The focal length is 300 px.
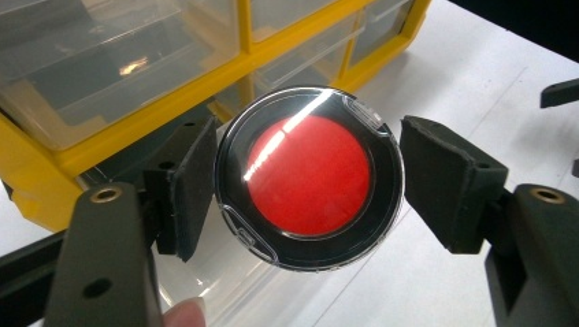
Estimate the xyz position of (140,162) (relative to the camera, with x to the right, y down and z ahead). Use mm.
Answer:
(-127, -1, 252)

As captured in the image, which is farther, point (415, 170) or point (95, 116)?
point (95, 116)

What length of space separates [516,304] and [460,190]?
27 mm

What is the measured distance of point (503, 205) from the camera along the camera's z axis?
0.07 metres

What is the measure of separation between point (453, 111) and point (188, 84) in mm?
300

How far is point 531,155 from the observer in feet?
1.03

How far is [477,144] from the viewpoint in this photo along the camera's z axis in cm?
31.8

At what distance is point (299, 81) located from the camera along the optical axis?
257 millimetres

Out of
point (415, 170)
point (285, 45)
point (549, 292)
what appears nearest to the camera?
point (549, 292)

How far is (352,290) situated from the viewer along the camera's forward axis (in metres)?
0.23

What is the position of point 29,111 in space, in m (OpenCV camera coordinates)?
(-0.107, -0.021, 0.121)

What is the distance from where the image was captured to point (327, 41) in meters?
0.23

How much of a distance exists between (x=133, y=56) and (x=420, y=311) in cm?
25.6

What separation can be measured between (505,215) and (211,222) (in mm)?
220

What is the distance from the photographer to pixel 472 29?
1.398 ft

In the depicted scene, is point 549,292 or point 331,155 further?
point 331,155

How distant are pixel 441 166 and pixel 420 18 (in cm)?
33.5

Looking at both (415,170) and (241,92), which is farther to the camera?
(241,92)

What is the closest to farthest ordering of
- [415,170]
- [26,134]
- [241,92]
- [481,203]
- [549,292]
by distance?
[549,292]
[481,203]
[415,170]
[26,134]
[241,92]

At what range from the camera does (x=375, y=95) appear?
343 mm

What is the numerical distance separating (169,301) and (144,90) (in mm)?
155

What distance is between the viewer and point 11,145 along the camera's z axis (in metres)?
0.12

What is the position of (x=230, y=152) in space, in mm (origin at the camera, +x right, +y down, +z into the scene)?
(-17, -3, 88)
